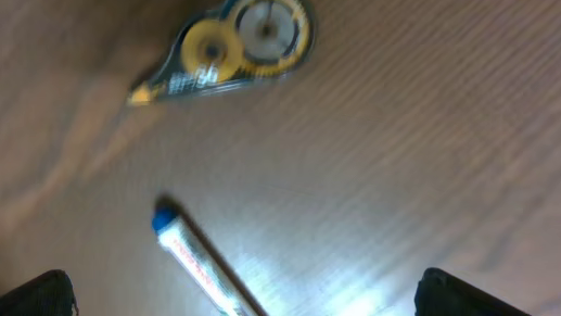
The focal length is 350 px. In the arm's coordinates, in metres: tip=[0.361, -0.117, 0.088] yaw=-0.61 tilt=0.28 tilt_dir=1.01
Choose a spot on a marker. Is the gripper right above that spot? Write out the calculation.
Marker: at (202, 263)
Going straight down, the gripper lands at: (245, 205)
Error right in the picture ~ -0.022 m
Error up in the picture ~ -0.029 m
Picture right, in the arm's axes = (cos(yaw), sin(yaw)) = (cos(-0.61), sin(-0.61)) = (0.820, -0.573)
Picture up, in the arm's axes = (-sin(yaw), cos(yaw)) = (0.573, 0.820)
Move = error right * picture right + error up * picture up = -0.022 * (0.820, -0.573) + (-0.029) * (0.573, 0.820) = (-0.035, -0.011) m
New position = tip + move = (0.361, -0.117) + (-0.035, -0.011) = (0.326, -0.128) m
Distance to move = sqrt((-0.035)**2 + (-0.011)**2) = 0.037 m
Lined up (within 0.02 m)? 0.037 >= 0.02, so no
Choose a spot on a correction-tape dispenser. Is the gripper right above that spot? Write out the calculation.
Correction-tape dispenser: at (224, 46)
Going straight down, the gripper lands at: (245, 205)
Error right in the picture ~ -0.010 m
Error up in the picture ~ 0.081 m
Picture right, in the arm's axes = (cos(yaw), sin(yaw)) = (cos(-0.61), sin(-0.61)) = (0.820, -0.573)
Picture up, in the arm's axes = (-sin(yaw), cos(yaw)) = (0.573, 0.820)
Move = error right * picture right + error up * picture up = -0.010 * (0.820, -0.573) + 0.081 * (0.573, 0.820) = (0.038, 0.072) m
New position = tip + move = (0.361, -0.117) + (0.038, 0.072) = (0.399, -0.045) m
Distance to move = sqrt(0.038**2 + 0.072**2) = 0.081 m
Lined up (within 0.02 m)? 0.081 >= 0.02, so no
